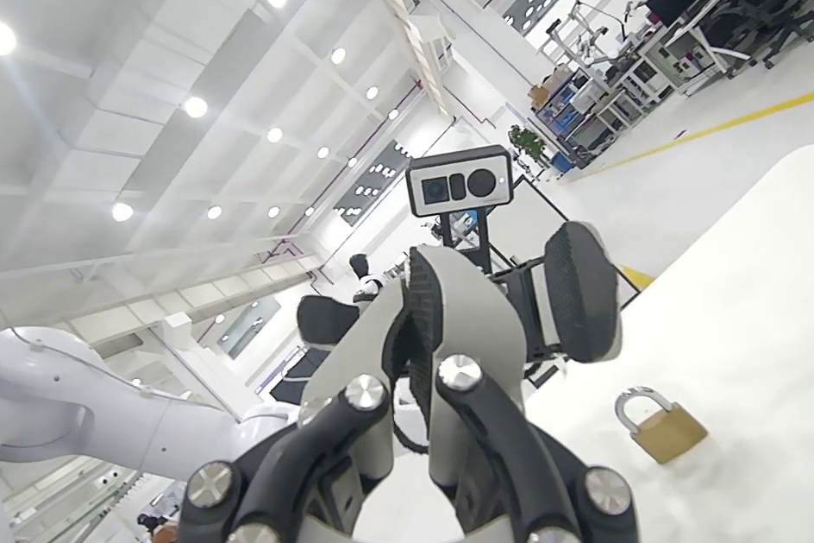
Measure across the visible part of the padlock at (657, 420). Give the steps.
True size ≈ 4.1 cm
Edges: (636, 442), (676, 402)
Apparent size = √((676 - 636)² + (442 - 402)²) = 57 px
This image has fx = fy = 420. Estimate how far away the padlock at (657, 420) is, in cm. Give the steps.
Distance = focal length × true size / apparent size = 420 × 4.1 / 57 = 30.2 cm
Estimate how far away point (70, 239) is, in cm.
424.2
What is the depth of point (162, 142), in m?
4.377
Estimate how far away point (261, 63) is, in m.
4.593
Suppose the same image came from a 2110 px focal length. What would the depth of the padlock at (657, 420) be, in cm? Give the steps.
Distance = focal length × true size / apparent size = 2110 × 4.1 / 57 = 151.8 cm
